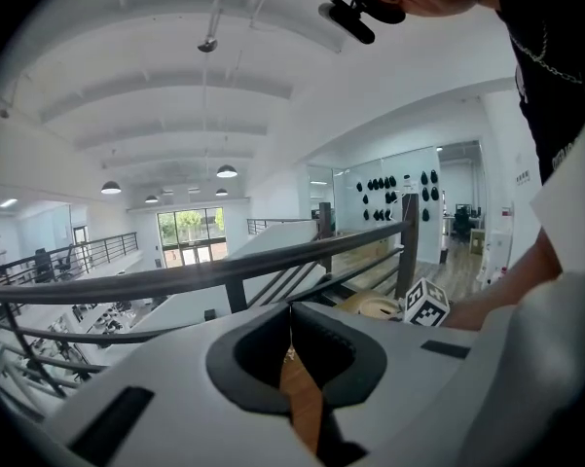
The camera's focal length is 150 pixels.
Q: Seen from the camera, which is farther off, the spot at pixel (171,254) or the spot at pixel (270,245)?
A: the spot at pixel (171,254)
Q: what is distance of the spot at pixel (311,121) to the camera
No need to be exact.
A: 2.1 metres
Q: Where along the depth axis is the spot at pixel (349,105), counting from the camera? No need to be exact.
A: 1.4 metres
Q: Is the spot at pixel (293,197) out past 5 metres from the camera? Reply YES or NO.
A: NO
